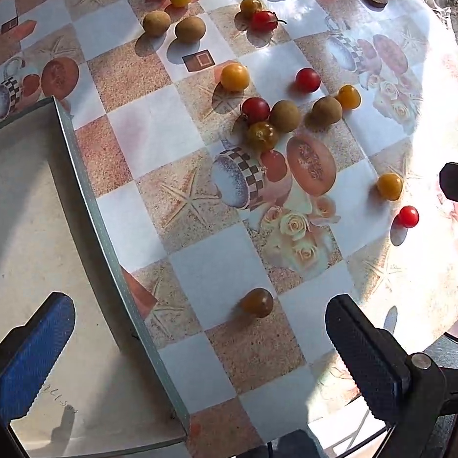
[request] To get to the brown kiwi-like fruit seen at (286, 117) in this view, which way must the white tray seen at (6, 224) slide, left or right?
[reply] Right.
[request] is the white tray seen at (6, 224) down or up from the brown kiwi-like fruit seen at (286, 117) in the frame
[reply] Down.
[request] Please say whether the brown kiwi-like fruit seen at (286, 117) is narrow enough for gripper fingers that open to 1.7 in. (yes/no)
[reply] Yes.
